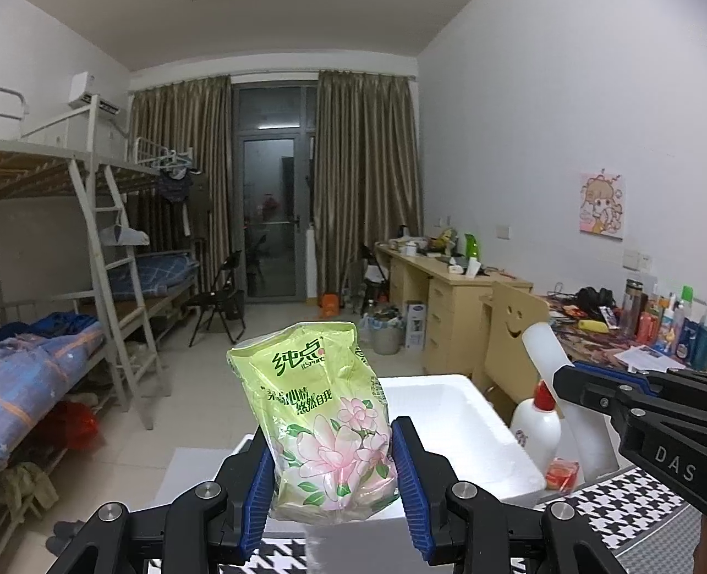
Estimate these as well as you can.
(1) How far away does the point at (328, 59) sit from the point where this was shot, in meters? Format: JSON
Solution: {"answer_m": 3.32}
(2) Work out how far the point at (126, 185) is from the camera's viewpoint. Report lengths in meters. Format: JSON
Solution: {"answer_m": 2.48}
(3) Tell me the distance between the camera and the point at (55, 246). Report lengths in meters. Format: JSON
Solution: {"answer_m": 1.99}
